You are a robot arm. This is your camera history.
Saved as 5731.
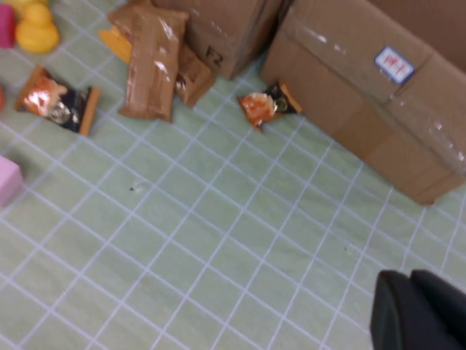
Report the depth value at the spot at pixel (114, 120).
519 millimetres
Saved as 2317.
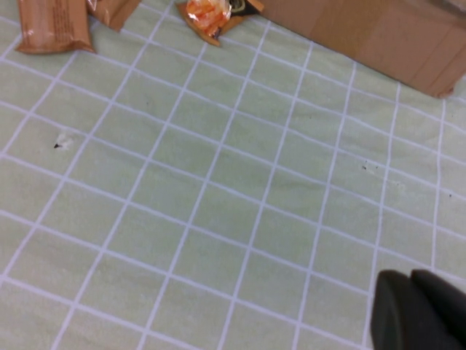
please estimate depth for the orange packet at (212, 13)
424 millimetres
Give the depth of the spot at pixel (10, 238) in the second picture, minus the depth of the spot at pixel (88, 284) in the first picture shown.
-130 millimetres
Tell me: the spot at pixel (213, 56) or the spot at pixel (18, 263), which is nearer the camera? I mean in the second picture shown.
The spot at pixel (18, 263)
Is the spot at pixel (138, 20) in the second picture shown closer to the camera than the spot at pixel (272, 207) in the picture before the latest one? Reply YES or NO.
YES
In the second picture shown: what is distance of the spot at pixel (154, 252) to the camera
316 millimetres
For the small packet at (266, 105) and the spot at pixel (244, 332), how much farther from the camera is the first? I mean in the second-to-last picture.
112 millimetres
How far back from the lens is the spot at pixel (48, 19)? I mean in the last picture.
373 millimetres
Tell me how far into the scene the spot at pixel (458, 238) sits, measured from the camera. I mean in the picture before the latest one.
578 millimetres
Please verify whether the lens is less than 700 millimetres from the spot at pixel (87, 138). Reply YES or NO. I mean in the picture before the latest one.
YES
